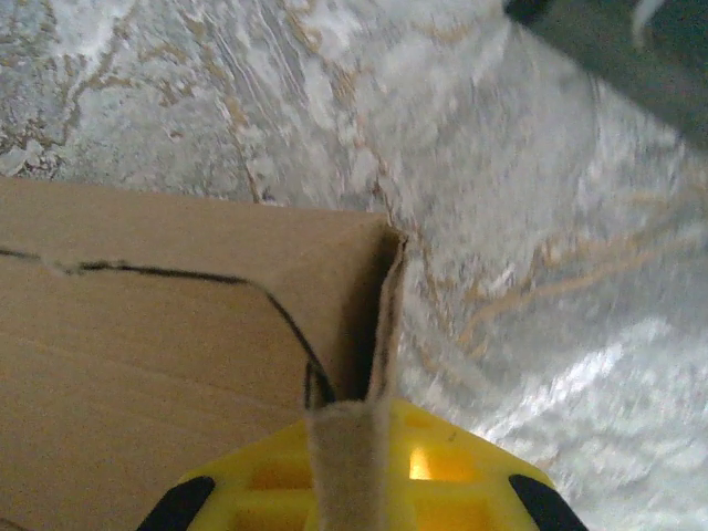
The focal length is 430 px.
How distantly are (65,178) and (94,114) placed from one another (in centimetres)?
2.6

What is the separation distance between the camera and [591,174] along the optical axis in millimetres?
107

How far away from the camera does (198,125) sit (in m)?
0.13

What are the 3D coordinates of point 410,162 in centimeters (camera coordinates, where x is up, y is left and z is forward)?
(2.8, -1.5, 11.6)

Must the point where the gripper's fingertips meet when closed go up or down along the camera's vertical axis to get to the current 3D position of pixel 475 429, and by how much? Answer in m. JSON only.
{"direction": "down", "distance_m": 0.018}

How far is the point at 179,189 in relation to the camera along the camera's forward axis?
13.5 centimetres

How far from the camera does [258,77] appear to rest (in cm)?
11.8

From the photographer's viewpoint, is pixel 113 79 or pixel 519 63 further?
pixel 113 79

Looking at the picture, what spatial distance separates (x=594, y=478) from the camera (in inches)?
5.37

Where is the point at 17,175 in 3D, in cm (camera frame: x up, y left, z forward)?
(3.1, 11.7, 14.7)

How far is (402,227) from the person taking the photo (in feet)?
0.40

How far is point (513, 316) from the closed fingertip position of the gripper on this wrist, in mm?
58

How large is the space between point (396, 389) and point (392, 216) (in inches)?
2.28

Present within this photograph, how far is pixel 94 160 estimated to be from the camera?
0.14 m

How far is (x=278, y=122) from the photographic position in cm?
12.1

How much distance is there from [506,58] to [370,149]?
40 millimetres

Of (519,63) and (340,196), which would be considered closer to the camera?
(519,63)

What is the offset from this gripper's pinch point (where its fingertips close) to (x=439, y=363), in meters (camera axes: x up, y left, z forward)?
(0.005, -0.025, 0.042)

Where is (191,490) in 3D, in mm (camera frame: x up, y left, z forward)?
(-32, 23, 61)

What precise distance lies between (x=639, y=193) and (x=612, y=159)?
11 mm

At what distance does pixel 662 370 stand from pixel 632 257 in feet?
0.12

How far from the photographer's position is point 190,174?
132mm

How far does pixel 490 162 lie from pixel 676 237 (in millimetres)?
50

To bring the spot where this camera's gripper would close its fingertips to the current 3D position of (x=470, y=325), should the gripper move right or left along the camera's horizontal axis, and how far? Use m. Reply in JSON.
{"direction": "right", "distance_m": 0.033}
